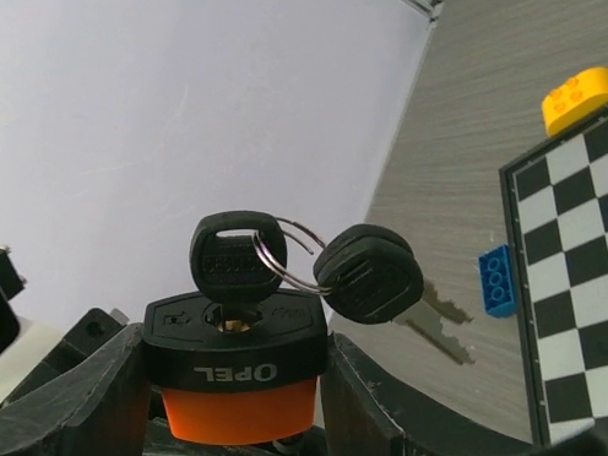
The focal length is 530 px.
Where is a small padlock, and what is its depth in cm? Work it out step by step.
Pixel: (235, 368)
Opposite edges: (148, 370), (324, 366)
Span in pixels = √((324 − 148)² + (370 − 366)²) = 176 px
Actual span ≈ 4.6 cm
Depth = focal length × actual span / span in pixels = 530 × 4.6 / 176 = 13.9 cm
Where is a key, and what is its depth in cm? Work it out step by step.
Pixel: (365, 266)
Opposite edges: (328, 304), (408, 246)
Span in pixels = √((408 − 328)² + (304 − 246)²) = 99 px
Actual span ≈ 2.4 cm
Depth = focal length × actual span / span in pixels = 530 × 2.4 / 99 = 12.8 cm
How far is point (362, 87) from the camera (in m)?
0.838
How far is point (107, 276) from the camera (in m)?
0.742
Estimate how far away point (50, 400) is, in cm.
9.3
